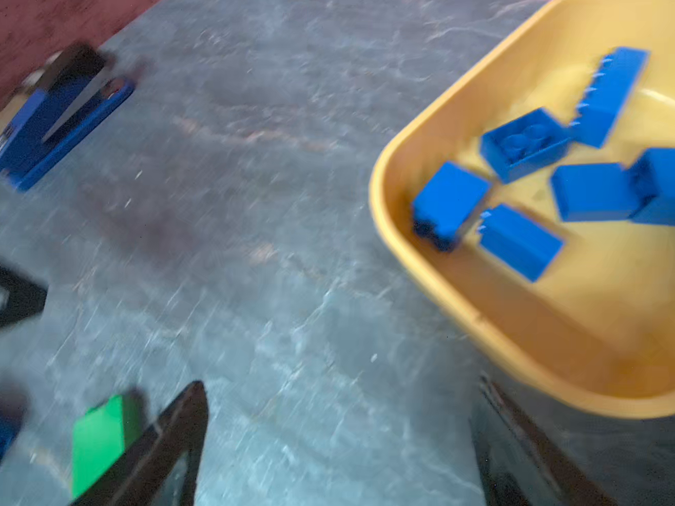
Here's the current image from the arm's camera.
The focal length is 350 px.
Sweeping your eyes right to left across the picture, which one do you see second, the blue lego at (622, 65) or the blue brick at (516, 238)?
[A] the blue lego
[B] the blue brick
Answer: B
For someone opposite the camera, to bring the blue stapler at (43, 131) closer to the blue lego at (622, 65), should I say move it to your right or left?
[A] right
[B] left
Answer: B
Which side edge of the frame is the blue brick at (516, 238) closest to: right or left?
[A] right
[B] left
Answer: A
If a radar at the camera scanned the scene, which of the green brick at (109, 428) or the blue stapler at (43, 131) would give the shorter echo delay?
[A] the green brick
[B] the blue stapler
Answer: A
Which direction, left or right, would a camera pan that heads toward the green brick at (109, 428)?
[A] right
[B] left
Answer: B
